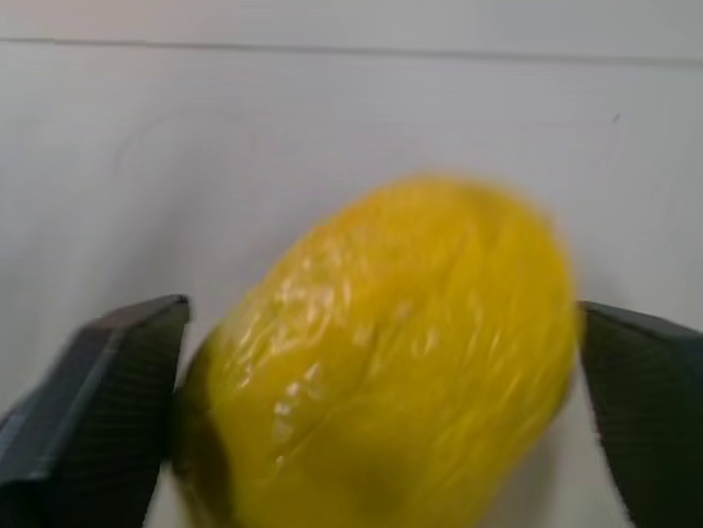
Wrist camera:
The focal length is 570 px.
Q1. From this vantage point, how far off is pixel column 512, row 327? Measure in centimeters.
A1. That's 7.6 centimeters.

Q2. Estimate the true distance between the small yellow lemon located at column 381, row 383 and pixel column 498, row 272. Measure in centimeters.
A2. approx 2.2 centimeters

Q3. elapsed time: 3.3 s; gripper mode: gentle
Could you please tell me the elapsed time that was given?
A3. The elapsed time given is 3.3 s.

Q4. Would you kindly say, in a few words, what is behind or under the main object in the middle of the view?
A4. A whitish surface

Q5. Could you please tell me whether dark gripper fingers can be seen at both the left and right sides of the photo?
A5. Yes, dark gripper fingers can be seen on both sides.

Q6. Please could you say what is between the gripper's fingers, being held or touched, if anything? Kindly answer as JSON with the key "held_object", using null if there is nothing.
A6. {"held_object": "shiny yellow rounded object"}

